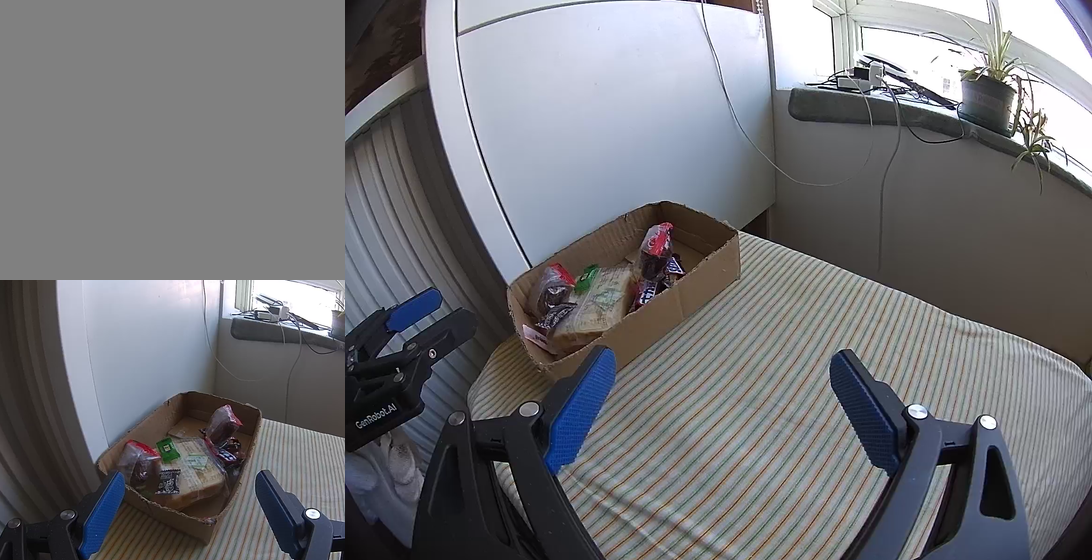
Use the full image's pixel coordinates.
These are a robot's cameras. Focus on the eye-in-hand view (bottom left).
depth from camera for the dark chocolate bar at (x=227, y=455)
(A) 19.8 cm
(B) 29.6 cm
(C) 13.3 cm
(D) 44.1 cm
B
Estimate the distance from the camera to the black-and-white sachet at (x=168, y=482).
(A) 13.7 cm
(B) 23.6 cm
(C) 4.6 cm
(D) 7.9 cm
B
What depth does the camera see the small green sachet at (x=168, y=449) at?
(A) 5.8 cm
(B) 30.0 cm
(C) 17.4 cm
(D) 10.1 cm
B
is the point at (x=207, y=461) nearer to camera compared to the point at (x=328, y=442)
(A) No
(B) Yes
B
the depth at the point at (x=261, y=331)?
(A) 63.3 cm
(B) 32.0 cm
A
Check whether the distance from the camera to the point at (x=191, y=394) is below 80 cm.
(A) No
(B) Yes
B
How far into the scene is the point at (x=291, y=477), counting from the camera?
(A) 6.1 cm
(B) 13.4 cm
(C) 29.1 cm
C
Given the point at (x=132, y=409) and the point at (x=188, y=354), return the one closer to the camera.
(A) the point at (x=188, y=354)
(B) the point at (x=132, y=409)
B
